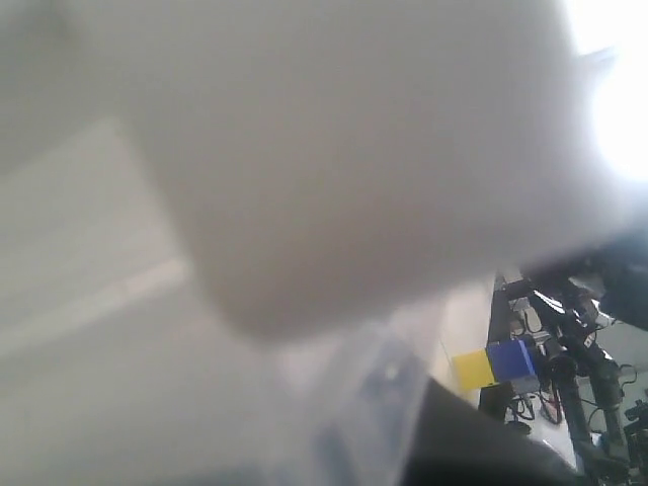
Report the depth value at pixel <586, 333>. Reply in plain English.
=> It's about 93.7 centimeters away.
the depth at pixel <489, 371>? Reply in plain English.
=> I'd estimate 80.1 centimeters.
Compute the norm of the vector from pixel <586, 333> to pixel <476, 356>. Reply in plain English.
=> approx 27.1 centimeters
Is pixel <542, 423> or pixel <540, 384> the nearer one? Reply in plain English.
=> Pretty sure it's pixel <540, 384>.
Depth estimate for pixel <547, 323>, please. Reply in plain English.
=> Pixel <547, 323> sits about 97.2 centimeters away.
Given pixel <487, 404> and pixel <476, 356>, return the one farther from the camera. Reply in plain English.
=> Pixel <487, 404> sits farther back.
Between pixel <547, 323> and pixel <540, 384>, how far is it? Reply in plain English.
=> It comes to 12.2 centimeters.
